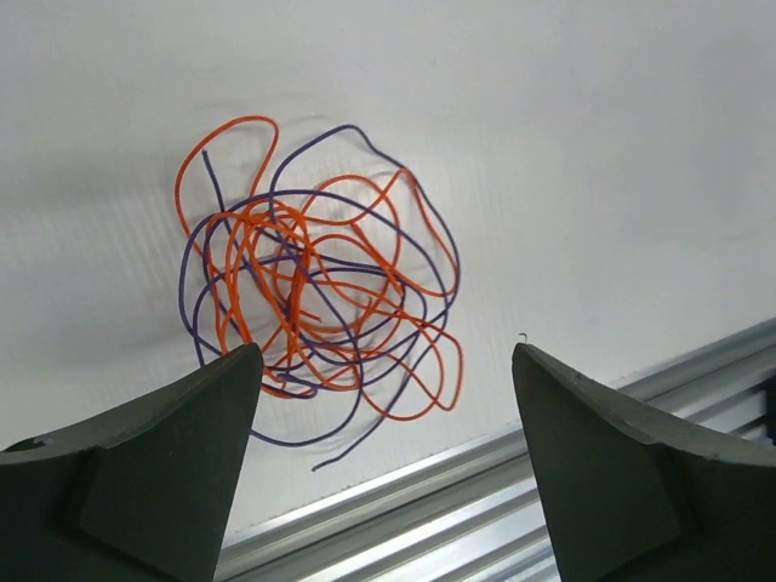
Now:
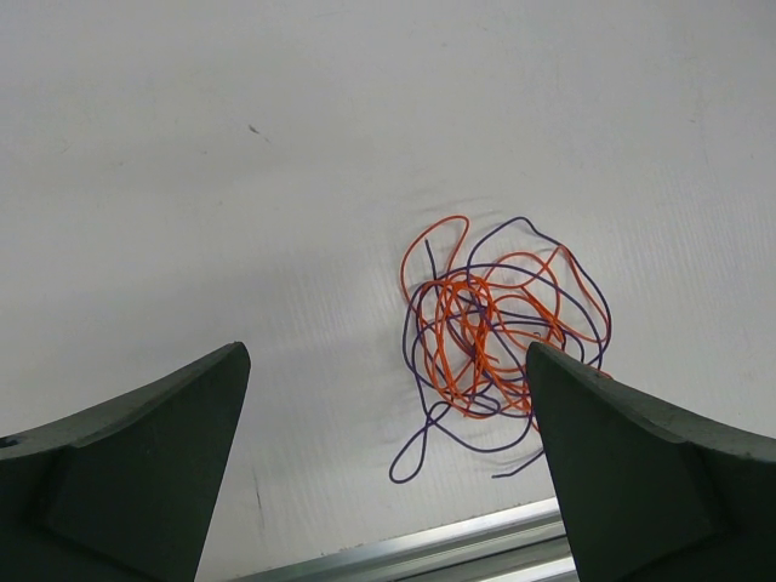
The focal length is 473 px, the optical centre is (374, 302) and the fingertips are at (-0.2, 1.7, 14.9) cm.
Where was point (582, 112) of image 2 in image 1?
out of view
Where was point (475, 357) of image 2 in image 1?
[289, 317]
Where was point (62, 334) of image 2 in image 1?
out of view
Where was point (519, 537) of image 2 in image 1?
[350, 517]
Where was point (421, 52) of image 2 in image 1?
out of view
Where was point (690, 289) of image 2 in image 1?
[545, 229]
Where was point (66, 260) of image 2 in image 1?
out of view
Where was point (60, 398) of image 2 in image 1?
out of view
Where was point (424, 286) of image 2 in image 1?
[213, 219]
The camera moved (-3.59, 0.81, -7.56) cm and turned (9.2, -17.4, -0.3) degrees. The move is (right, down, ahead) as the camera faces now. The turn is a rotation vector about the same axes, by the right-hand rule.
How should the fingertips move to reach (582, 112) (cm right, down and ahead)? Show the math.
Match in image 1: out of view, so can't triangulate
Depth by eye ≈ 30.7 cm
Right of the camera ≈ 14.0 cm
Down from the camera ≈ -12.7 cm
From the fingertips = (right, down, depth) - fingertips = (14.0, -12.7, 30.7) - (-0.2, 1.7, 14.9) = (14.2, -14.4, 15.8) cm
Between the fingers? no
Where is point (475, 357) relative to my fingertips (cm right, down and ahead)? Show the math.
Match in image 1: (289, 317)
Lens distortion: small
Corrected for the turn = (289, 317) rotated by (-9.2, 17.4, 0.3) degrees = (434, 394)
Disparity in x = 434 - 475 = -41 px
Pixels from centre = 434 - 374 = 60 px
Depth = (focal length × move right - pixels from centre × move ahead) / disparity = (473 × (-3.59) - 60 × (-7.56)) / (-41) = (-1698.07 - (-453.6)) / (-41) = -1244.47 / (-41) = 30.4 cm
Right of the camera = (x - centre x) × depth / focal length = (475 - 374) × 30.4 / 473 = 6.5 cm
Down from the camera = (y - centre y) × depth / focal length = (357 - 302) × 30.4 / 473 = 3.5 cm
From the fingertips = (right, down, depth) - fingertips = (6.5, 3.5, 30.4) - (-0.2, 1.7, 14.9) = (6.7, 1.8, 15.5) cm
Between the fingers? no
